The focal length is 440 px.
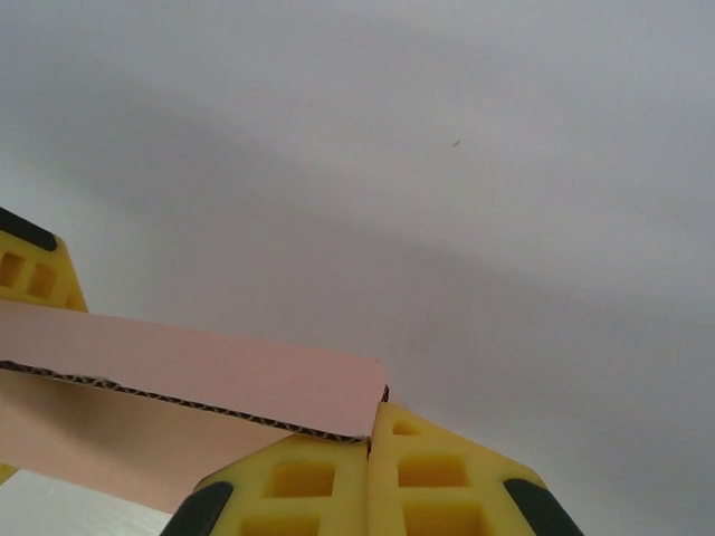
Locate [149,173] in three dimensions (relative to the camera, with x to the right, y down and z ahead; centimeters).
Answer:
(-12.9, -5.7, 26.6)

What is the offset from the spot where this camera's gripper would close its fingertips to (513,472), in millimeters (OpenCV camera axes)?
(22, -5, -28)

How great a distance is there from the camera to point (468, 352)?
0.676 feet

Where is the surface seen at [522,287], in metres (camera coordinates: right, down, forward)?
(0.080, 0.010, 0.214)

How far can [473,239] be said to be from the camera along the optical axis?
0.225m

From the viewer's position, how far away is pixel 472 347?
20.7cm

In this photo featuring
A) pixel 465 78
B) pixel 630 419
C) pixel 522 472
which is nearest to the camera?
pixel 522 472

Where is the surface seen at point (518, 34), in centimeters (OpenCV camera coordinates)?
(9.9, -14.5, 26.9)

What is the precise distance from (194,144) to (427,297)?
17.1 cm

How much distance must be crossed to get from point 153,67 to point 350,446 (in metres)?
0.313

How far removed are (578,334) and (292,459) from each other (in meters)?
0.173

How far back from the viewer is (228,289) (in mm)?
232

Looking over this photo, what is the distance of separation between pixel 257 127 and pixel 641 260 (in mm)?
224

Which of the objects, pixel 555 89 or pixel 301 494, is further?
pixel 555 89

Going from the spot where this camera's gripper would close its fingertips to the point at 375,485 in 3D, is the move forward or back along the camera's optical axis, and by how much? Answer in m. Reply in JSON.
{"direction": "back", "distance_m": 0.031}

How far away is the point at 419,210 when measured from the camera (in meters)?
0.235

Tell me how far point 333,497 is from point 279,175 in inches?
8.48

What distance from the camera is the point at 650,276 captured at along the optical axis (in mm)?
208

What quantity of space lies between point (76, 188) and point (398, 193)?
200 millimetres

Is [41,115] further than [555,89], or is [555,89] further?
[41,115]

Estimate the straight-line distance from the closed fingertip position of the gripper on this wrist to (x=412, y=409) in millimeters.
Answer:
113

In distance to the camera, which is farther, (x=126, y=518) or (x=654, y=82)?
(x=654, y=82)

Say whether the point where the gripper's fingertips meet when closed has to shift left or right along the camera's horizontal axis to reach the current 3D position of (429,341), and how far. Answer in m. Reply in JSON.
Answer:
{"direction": "right", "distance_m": 0.032}

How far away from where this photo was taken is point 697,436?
0.182 m

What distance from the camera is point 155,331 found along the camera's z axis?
0.088 meters

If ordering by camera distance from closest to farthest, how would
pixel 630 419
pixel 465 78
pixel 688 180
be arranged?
pixel 630 419 → pixel 688 180 → pixel 465 78

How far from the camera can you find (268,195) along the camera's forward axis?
25.0 cm
